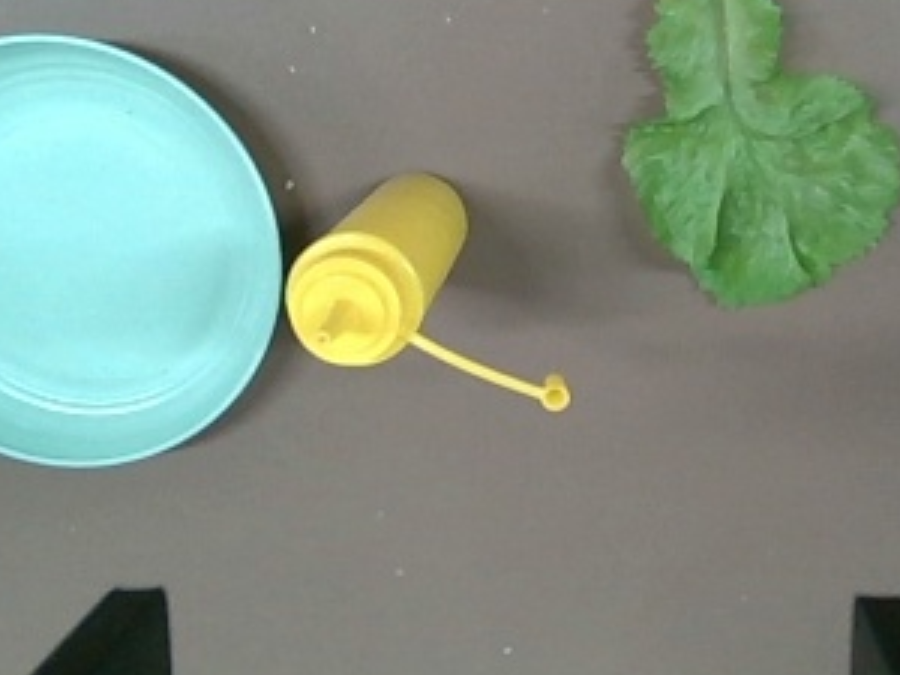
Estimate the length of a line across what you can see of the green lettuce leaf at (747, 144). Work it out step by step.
True span ≈ 14.1 cm
Edge pixels: (657, 18), (835, 267)
Apparent span = √((835 − 657)² + (267 − 18)²) = 306 px
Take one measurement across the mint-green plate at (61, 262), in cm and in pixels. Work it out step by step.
True span ≈ 19.6 cm
Edge pixels: (58, 37), (58, 463)
Apparent span = 463 − 37 = 426 px
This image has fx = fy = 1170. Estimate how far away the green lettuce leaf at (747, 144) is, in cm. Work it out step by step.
Distance from the camera = focal length × true span ÷ apparent span = 1170 × 14.1 ÷ 306 = 53.9 cm
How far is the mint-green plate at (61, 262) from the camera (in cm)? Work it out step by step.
Distance from the camera = focal length × true span ÷ apparent span = 1170 × 19.6 ÷ 426 = 53.8 cm
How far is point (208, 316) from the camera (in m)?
0.536
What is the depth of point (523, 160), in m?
0.533
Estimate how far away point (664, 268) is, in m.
0.543
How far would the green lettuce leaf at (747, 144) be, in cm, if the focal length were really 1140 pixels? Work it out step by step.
Distance from the camera = focal length × true span ÷ apparent span = 1140 × 14.1 ÷ 306 = 52.5 cm
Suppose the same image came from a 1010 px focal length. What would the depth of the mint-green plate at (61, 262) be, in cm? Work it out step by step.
Distance from the camera = focal length × true span ÷ apparent span = 1010 × 19.6 ÷ 426 = 46.5 cm
